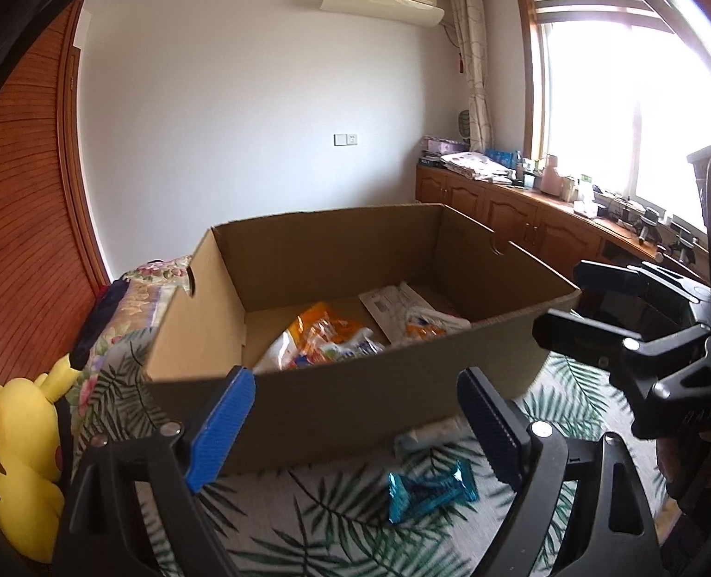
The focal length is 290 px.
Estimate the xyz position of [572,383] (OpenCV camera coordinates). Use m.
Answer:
(0.236, 0.102, 0.230)

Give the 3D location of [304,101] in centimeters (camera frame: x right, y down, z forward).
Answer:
(-31.7, -117.3, 148.8)

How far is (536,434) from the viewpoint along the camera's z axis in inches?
2.37

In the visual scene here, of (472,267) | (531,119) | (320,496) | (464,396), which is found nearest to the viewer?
(464,396)

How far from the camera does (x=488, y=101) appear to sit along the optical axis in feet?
4.939

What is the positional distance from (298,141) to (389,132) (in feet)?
2.052

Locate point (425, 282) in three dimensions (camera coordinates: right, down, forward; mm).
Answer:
(100, -8, 399)

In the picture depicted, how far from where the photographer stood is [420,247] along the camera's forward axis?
1.214 feet

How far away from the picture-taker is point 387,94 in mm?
1611

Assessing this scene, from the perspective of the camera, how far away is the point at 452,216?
0.334 meters

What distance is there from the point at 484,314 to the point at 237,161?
1727mm

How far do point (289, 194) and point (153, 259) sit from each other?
1051 mm

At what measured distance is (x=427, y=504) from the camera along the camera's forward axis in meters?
0.147

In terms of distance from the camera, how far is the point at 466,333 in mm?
139

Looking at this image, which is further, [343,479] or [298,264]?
[298,264]

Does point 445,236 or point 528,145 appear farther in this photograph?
point 528,145

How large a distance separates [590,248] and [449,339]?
122.1cm

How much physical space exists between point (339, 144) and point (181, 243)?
1.239 meters

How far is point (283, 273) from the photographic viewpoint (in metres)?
0.336

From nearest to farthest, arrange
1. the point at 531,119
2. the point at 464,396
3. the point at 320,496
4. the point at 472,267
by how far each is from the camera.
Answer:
1. the point at 464,396
2. the point at 320,496
3. the point at 472,267
4. the point at 531,119

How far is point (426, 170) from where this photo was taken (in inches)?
72.46

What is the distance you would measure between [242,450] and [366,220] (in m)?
0.274

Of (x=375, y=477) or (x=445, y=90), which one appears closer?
(x=375, y=477)
